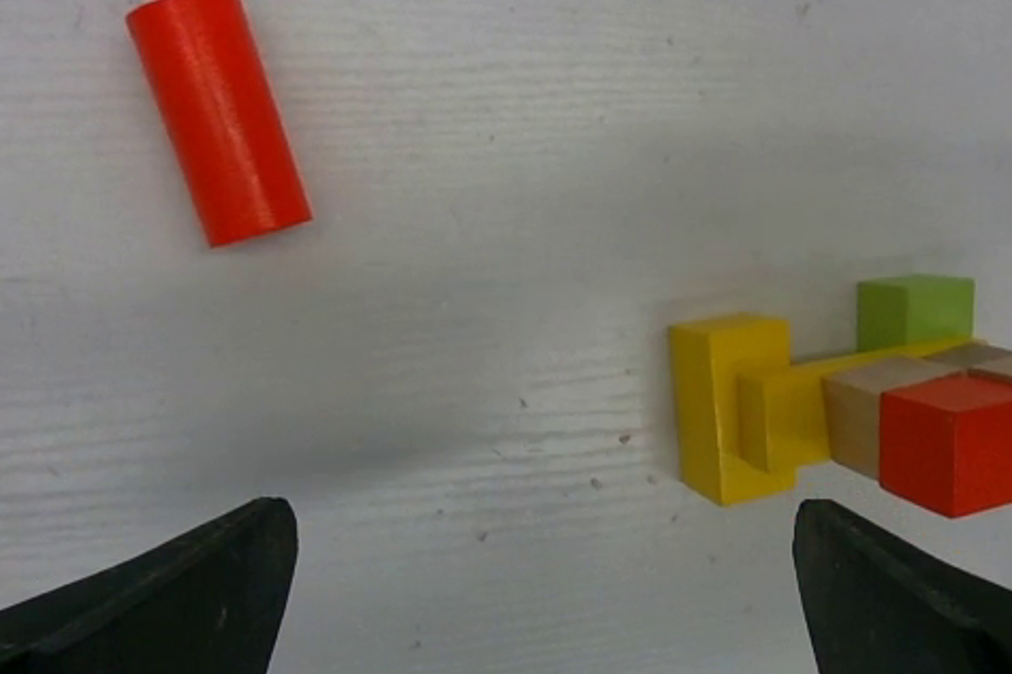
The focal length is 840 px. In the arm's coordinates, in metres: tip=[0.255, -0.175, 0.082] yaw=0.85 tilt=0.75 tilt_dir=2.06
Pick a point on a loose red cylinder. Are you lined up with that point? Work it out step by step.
Loose red cylinder: pixel (216, 114)
Spot straight below the gripper: (448, 464)
Error right in the image ≈ -0.053 m
Error up in the image ≈ 0.085 m
Image right, in the arm's axes = (cos(yaw), sin(yaw)) = (cos(0.85), sin(0.85)) = (0.660, 0.751)
Image up, in the arm's axes = (-sin(yaw), cos(yaw)) = (-0.751, 0.660)
Move = error right × image right + error up × image up = -0.053 × (0.660, 0.751) + 0.085 × (-0.751, 0.660) = (-0.099, 0.016) m
Goal = tip + move = (0.255, -0.175) + (-0.099, 0.016) = (0.156, -0.159) m
Length of the move = √((-0.099)² + 0.016²) = 0.100 m
Lined up (within 0.02 m)? 0.100 ≥ 0.02, so no
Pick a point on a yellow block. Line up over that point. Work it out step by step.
Yellow block: pixel (729, 404)
Spot straight below the gripper: (448, 464)
Error right in the image ≈ 0.073 m
Error up in the image ≈ 0.017 m
Image right, in the arm's axes = (cos(yaw), sin(yaw)) = (cos(0.85), sin(0.85)) = (0.660, 0.751)
Image up, in the arm's axes = (-sin(yaw), cos(yaw)) = (-0.751, 0.660)
Move = error right × image right + error up × image up = 0.073 × (0.660, 0.751) + 0.017 × (-0.751, 0.660) = (0.035, 0.066) m
Goal = tip + move = (0.255, -0.175) + (0.035, 0.066) = (0.290, -0.109) m
Length of the move = √(0.035² + 0.066²) = 0.075 m
Already lined up (within 0.02 m)? 0.075 ≥ 0.02, so no
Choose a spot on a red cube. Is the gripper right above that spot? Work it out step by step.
Red cube: pixel (963, 442)
Spot straight below the gripper: (448, 464)
Error right in the image ≈ 0.100 m
Error up in the image ≈ 0.015 m
Image right, in the arm's axes = (cos(yaw), sin(yaw)) = (cos(0.85), sin(0.85)) = (0.660, 0.751)
Image up, in the arm's axes = (-sin(yaw), cos(yaw)) = (-0.751, 0.660)
Move = error right × image right + error up × image up = 0.100 × (0.660, 0.751) + 0.015 × (-0.751, 0.660) = (0.055, 0.085) m
Goal = tip + move = (0.255, -0.175) + (0.055, 0.085) = (0.310, -0.090) m
Length of the move = √(0.055² + 0.085²) = 0.101 m
Lined up (within 0.02 m)? 0.101 ≥ 0.02, so no
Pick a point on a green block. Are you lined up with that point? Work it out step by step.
Green block: pixel (919, 308)
Spot straight below the gripper: (448, 464)
Error right in the image ≈ 0.136 m
Error up in the image ≈ 0.044 m
Image right, in the arm's axes = (cos(yaw), sin(yaw)) = (cos(0.85), sin(0.85)) = (0.660, 0.751)
Image up, in the arm's axes = (-sin(yaw), cos(yaw)) = (-0.751, 0.660)
Move = error right × image right + error up × image up = 0.136 × (0.660, 0.751) + 0.044 × (-0.751, 0.660) = (0.057, 0.131) m
Goal = tip + move = (0.255, -0.175) + (0.057, 0.131) = (0.312, -0.044) m
Length of the move = √(0.057² + 0.131²) = 0.143 m
Lined up (within 0.02 m)? 0.143 ≥ 0.02, so no
